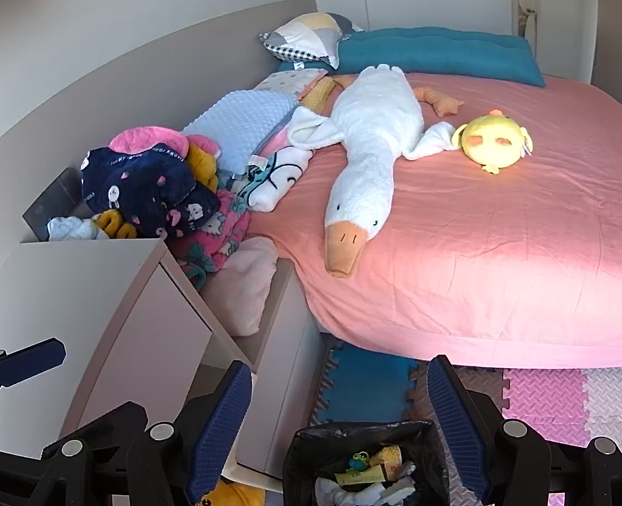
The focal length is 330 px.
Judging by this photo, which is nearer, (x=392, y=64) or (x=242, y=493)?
(x=242, y=493)

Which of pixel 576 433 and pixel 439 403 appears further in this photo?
pixel 576 433

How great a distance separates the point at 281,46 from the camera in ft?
4.665

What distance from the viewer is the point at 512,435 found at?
6.7 cm

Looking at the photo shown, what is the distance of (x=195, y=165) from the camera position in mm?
648

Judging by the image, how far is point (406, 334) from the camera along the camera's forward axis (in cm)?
79.3

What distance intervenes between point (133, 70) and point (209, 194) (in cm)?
54.1

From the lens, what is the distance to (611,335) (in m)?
0.561

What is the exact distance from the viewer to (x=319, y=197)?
30.81 inches

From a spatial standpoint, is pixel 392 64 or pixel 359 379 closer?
pixel 359 379

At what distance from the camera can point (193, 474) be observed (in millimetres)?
66

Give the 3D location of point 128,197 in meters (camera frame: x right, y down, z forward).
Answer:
(-0.342, -0.109, 0.550)

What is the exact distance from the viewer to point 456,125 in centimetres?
94.6

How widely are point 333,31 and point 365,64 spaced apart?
0.944 ft

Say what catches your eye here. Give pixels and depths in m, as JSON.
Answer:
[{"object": "white cabinet", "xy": [85, 328], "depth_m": 0.281}, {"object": "pink bed", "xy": [529, 241], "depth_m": 0.593}, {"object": "white goose plush", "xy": [366, 160], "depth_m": 0.712}, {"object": "black bag", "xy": [296, 490], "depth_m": 0.601}, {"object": "yellow chick plush", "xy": [493, 142], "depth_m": 0.733}, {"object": "floor mat", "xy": [609, 404], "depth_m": 0.618}]

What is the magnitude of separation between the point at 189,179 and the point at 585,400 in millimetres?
1189

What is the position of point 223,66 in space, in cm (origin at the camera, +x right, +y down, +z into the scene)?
(-36.7, -76.7, 117.5)

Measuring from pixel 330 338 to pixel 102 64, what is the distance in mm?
1088
